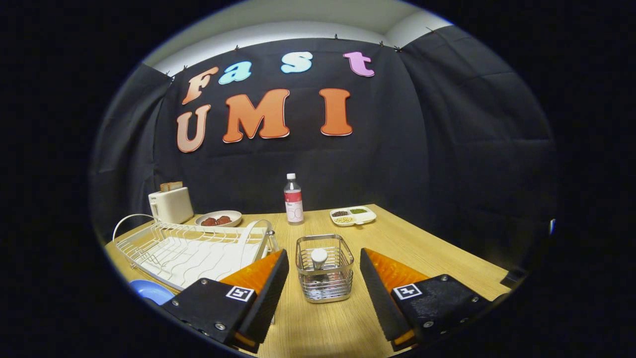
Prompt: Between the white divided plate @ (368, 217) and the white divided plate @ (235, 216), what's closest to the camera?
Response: the white divided plate @ (368, 217)

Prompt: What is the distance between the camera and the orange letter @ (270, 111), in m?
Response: roughly 0.694 metres

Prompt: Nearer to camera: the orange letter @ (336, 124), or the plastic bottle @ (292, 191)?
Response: the plastic bottle

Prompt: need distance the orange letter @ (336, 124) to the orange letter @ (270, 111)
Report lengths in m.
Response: roughly 0.336 metres

